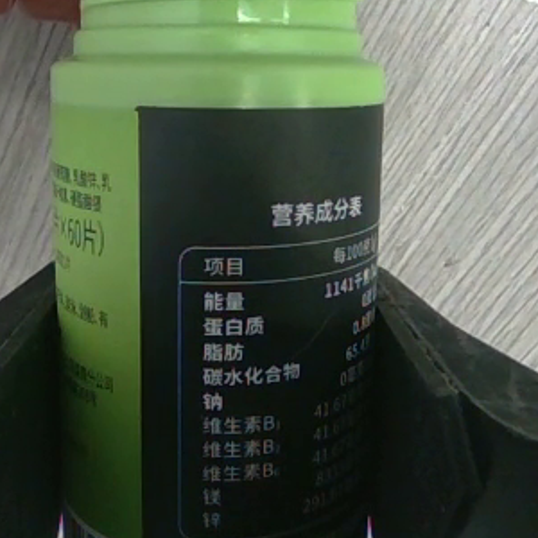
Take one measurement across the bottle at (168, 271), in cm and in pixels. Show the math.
Actual size ≈ 4.4 cm
Opposite edges: (56, 269), (375, 275)
Size in the image = √((375 − 56)² + (275 − 269)²) = 319 px
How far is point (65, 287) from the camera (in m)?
0.11
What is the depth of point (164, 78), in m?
0.09
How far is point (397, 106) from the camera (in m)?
0.18
